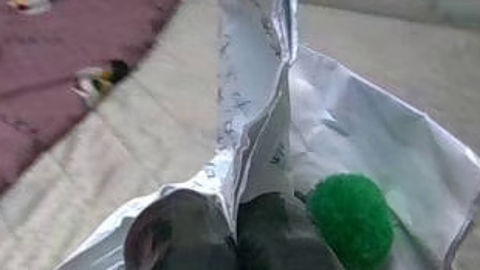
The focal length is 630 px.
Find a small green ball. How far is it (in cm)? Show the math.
Location: (352, 221)
Opposite edges: (328, 176), (382, 262)
Size in pixels = sqrt((382 - 328)^2 + (262 - 176)^2) = 102 px
Real size: about 2.0 cm
Distance = focal length * real size / size in pixels = 630 * 2.0 / 102 = 12.4 cm
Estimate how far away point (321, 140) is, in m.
0.122
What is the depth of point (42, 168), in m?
0.807
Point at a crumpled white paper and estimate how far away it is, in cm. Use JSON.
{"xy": [364, 141], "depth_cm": 12.3}
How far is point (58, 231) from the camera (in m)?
0.709
